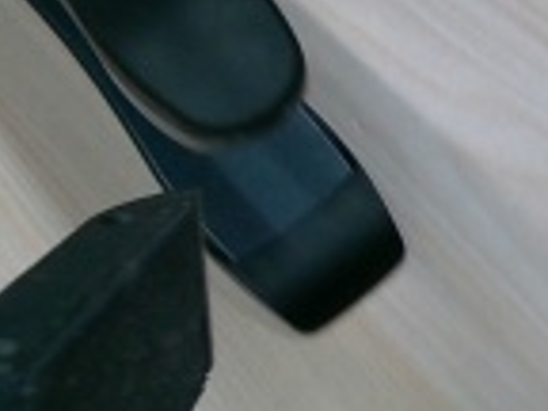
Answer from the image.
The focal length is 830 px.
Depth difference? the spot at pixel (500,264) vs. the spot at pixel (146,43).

0.067 m

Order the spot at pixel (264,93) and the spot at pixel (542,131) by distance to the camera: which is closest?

the spot at pixel (264,93)

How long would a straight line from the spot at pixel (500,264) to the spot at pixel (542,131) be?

0.046 m

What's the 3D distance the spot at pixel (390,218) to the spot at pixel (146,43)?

0.095 m

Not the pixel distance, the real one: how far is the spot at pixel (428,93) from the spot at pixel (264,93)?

0.112 m

